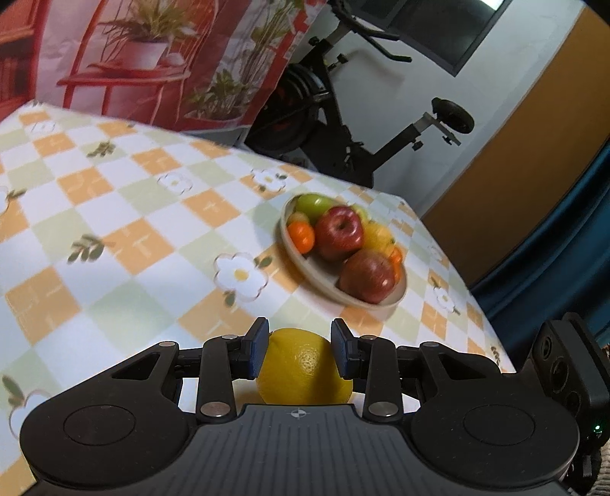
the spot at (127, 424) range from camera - 4.8 cm
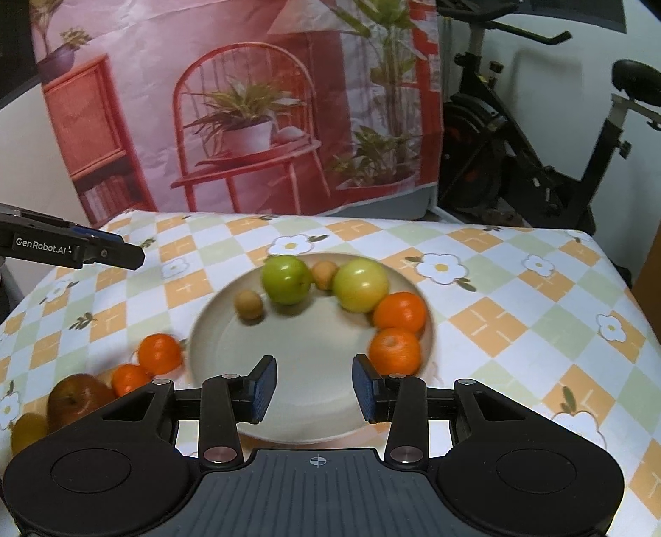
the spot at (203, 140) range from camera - 78.0 cm
